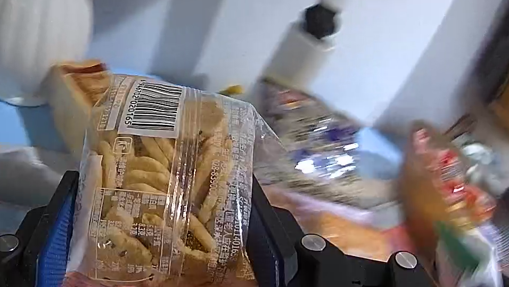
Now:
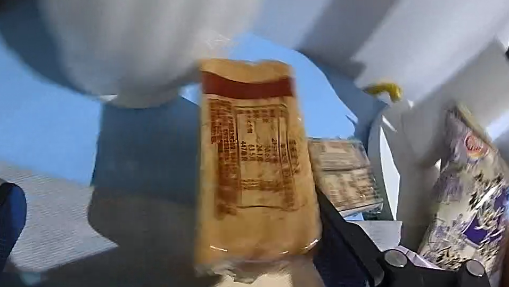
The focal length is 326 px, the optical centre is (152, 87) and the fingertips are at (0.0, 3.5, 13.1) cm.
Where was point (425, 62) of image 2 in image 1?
[253, 61]
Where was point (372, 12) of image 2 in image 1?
[197, 33]
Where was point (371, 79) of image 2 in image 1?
[219, 86]
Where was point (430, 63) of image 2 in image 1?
[257, 61]
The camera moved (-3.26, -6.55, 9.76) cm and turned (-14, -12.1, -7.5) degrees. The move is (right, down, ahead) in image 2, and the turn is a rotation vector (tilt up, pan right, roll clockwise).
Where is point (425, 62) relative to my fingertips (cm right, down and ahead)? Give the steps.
In image 1: (253, 61)
Lens distortion: too large to triangulate
Depth ≈ 20.3 cm
Right of the camera ≈ 23.1 cm
Down from the camera ≈ -2.2 cm
Offset = (right, down, depth) − fingertips = (23.1, -2.2, 20.3) − (0.0, 3.5, 13.1) = (23.1, -5.7, 7.2) cm
Between the fingers? no
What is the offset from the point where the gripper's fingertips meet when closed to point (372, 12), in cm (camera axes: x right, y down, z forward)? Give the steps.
In image 1: (197, 33)
Lens distortion: too large to triangulate
Depth ≈ 18.7 cm
Right of the camera ≈ 15.5 cm
Down from the camera ≈ -5.3 cm
Offset = (right, down, depth) − fingertips = (15.5, -5.3, 18.7) − (0.0, 3.5, 13.1) = (15.5, -8.8, 5.6) cm
Between the fingers? no
